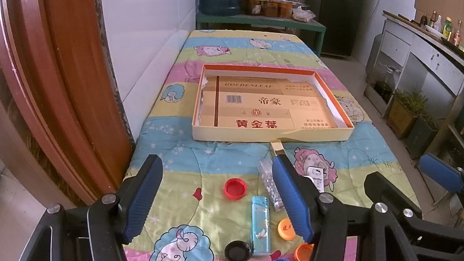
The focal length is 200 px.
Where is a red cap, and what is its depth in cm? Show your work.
Location: (235, 187)
Opposite edges: (223, 189), (247, 189)
Apparent size = 247 - 223 = 24 px
Real size: about 3.2 cm
Distance = focal length * real size / apparent size = 200 * 3.2 / 24 = 26.7 cm
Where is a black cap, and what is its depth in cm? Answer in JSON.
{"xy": [237, 251], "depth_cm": 18.9}
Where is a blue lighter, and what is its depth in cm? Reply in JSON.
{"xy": [260, 225], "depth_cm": 21.1}
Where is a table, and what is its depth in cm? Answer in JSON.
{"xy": [187, 84], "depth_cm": 48.0}
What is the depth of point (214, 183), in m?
0.271
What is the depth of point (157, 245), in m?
0.191
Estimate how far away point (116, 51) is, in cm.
26.0
